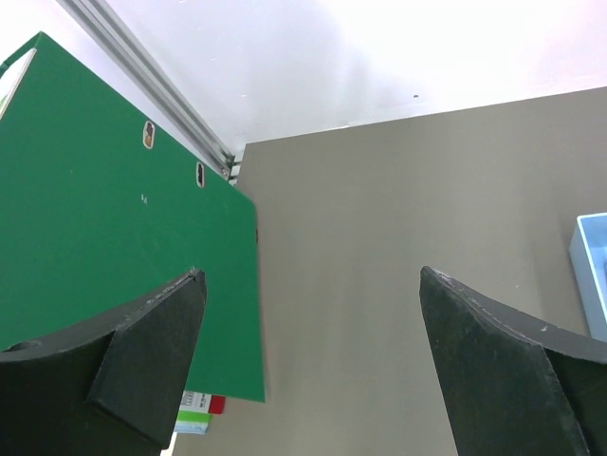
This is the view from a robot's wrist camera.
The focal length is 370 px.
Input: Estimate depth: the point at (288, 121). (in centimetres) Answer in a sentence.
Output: From the lens, the point at (288, 121) is about 58.1 centimetres away.
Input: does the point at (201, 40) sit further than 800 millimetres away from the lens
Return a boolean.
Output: False
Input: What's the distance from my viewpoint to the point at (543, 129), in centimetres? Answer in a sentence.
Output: In camera coordinates, the point at (543, 129) has a depth of 45.6 centimetres.
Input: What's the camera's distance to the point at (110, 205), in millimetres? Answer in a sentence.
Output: The distance between the lens and the point at (110, 205) is 323 millimetres.
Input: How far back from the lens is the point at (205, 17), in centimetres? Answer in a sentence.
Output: The point at (205, 17) has a depth from the camera of 44.0 centimetres.
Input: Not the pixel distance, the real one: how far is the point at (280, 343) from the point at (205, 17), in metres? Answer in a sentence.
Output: Measured in 3D, the distance from the point at (280, 343) to the point at (205, 17) is 0.403 metres.
